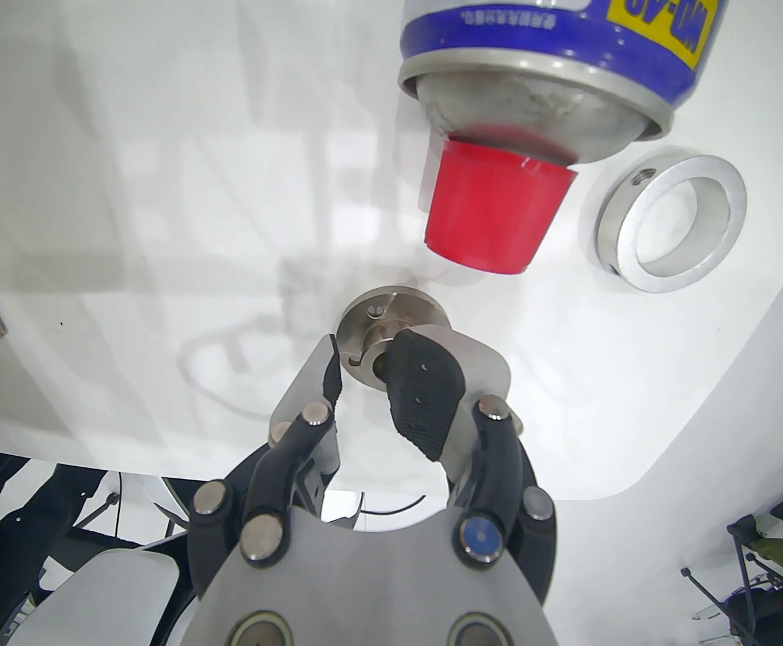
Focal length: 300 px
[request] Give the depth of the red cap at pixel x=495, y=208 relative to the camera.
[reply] 7 centimetres
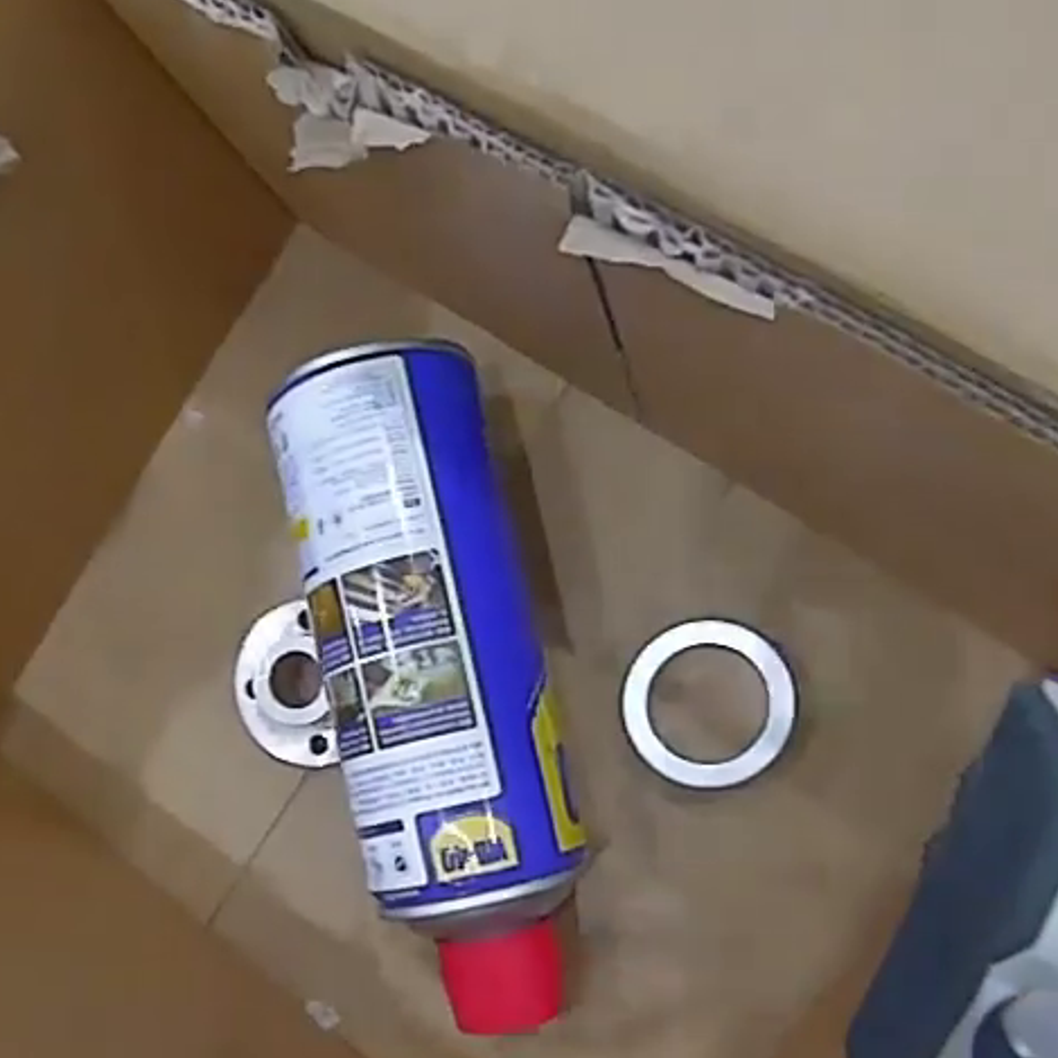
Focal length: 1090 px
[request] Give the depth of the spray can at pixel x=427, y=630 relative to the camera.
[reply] 29 centimetres
